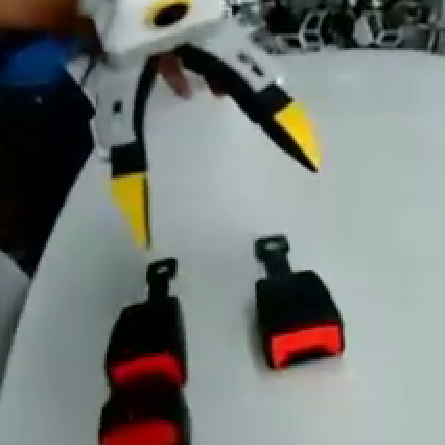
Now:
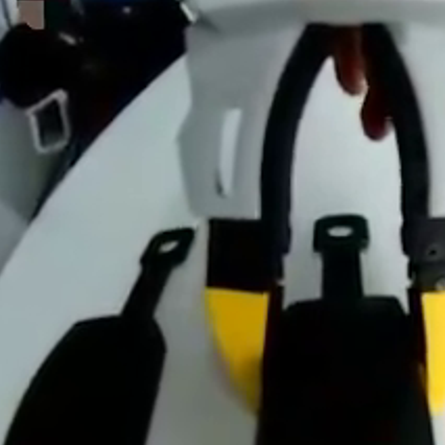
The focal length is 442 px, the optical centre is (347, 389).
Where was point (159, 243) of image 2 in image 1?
[155, 268]
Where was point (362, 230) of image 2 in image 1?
[285, 243]
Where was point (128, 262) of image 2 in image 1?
[133, 283]
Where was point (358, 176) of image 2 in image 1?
[268, 214]
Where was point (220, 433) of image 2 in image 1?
[228, 348]
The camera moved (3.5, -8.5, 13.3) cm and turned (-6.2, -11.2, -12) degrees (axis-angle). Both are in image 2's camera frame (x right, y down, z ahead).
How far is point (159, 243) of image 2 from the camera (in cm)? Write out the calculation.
Same point in image 1: (155, 268)
Lens distortion: too large to triangulate
Depth ≈ 21.9 cm
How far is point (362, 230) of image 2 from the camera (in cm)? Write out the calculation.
Same point in image 1: (285, 243)
Lens distortion: too large to triangulate
Depth ≈ 20.6 cm
